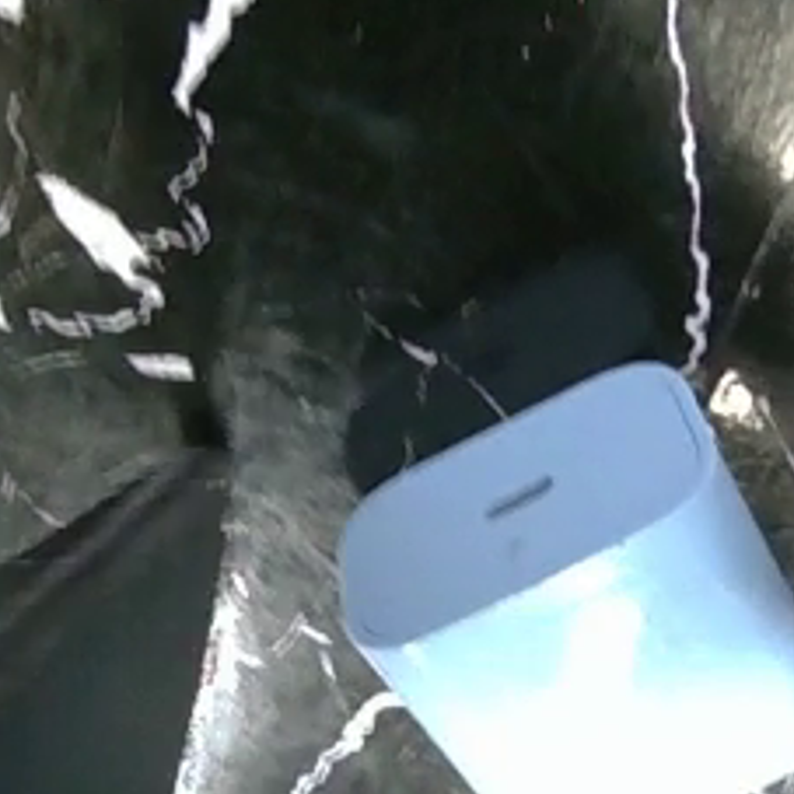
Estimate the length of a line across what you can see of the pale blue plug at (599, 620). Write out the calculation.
Physical size ≈ 4.0 cm
Opposite edges: (414, 713), (765, 538)
Size in pixels = sqrt((765 - 414)^2 + (713 - 538)^2) = 392 px
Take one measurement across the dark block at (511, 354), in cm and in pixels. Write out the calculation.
Physical size ≈ 3.7 cm
Opposite edges: (344, 433), (642, 293)
Size in pixels = sqrt((642 - 344)^2 + (433 - 293)^2) = 329 px
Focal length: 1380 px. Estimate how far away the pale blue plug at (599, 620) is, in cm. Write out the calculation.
Distance from the camera = focal length * physical size / size in pixels = 1380 * 4.0 / 392 = 14.1 cm
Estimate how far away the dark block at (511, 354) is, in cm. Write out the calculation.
Distance from the camera = focal length * physical size / size in pixels = 1380 * 3.7 / 329 = 15.5 cm
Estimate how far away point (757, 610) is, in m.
0.141
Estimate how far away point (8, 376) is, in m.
0.142
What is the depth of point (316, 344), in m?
0.147
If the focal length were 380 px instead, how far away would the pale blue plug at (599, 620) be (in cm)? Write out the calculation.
Distance from the camera = focal length * physical size / size in pixels = 380 * 4.0 / 392 = 3.9 cm
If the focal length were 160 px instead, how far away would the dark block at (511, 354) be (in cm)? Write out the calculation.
Distance from the camera = focal length * physical size / size in pixels = 160 * 3.7 / 329 = 1.8 cm
